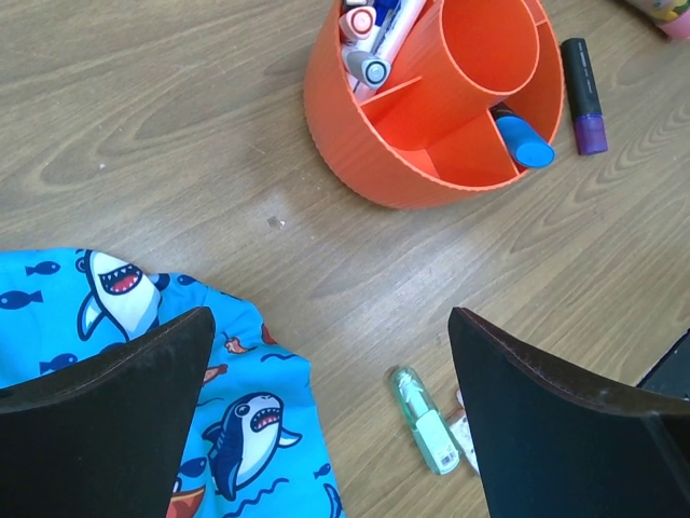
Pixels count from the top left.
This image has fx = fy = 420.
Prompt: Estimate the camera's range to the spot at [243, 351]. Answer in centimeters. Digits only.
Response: 24.8

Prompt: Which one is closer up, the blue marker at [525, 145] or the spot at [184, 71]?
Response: blue marker at [525, 145]

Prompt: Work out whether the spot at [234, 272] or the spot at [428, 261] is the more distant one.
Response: spot at [428, 261]

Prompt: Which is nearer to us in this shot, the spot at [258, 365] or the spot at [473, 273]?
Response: spot at [258, 365]

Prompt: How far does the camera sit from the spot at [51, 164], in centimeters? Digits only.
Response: 24.3

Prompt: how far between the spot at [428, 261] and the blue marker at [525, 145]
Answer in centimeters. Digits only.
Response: 12.1

